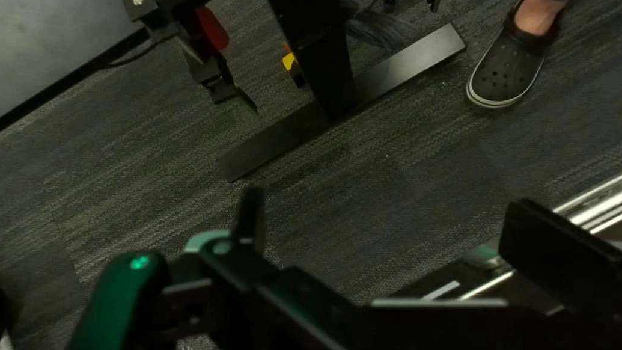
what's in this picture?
A wrist-level view over dark patterned carpet, with black gripper parts in the foreground, a metal stand foot, part of another black mechanism, and someone's foot in a black clog.

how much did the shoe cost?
Can't tell from a photo.

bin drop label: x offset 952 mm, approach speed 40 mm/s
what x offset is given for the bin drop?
The bin drop x offset is 952 mm.

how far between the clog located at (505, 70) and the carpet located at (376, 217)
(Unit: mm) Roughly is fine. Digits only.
414

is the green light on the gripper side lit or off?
Lit.

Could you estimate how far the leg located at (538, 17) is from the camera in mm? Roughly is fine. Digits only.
885

